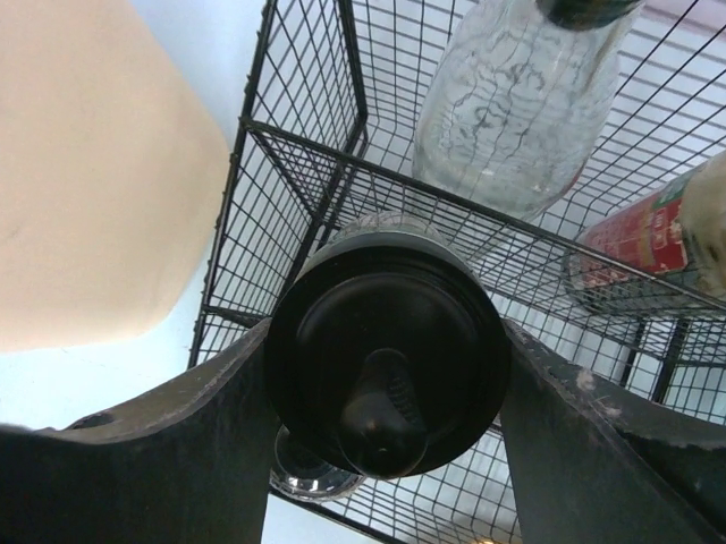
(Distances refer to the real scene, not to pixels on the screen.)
The segment joining the spot at (490, 173) and the spot at (121, 326) has a length of 0.261 metres.
Of the spot at (490, 173) and the spot at (121, 326), nearest the camera position is the spot at (490, 173).
The spot at (301, 520) lies at roughly 0.345 metres from the camera.
The camera sees the spot at (332, 440) at a depth of 0.120 metres.
The distance between the lens and the spot at (243, 26) is 0.400 metres.
The depth of the spot at (425, 118) is 0.157 metres.
Measured from the camera, the spot at (377, 460) is 0.090 metres away.
The direct distance between the spot at (425, 118) and the spot at (243, 26) works out to 0.308 metres.
